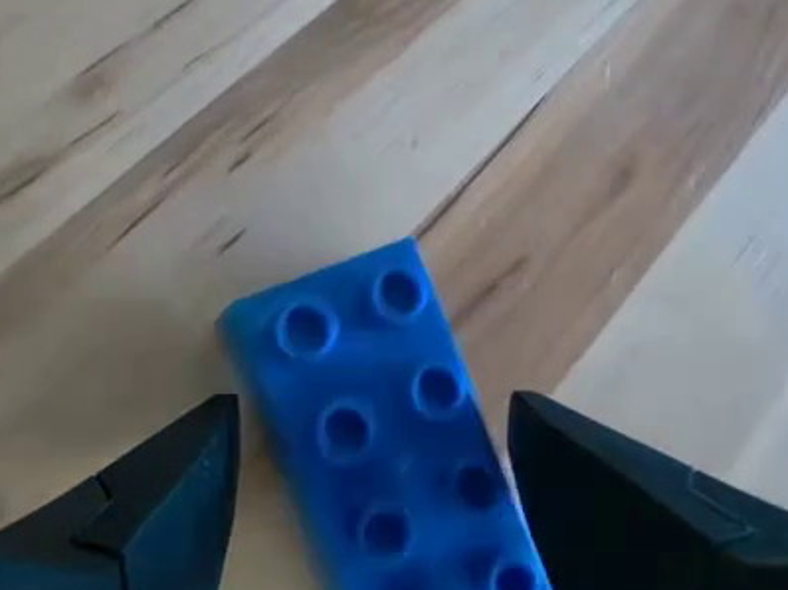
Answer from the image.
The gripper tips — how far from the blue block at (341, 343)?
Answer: 0.6 in
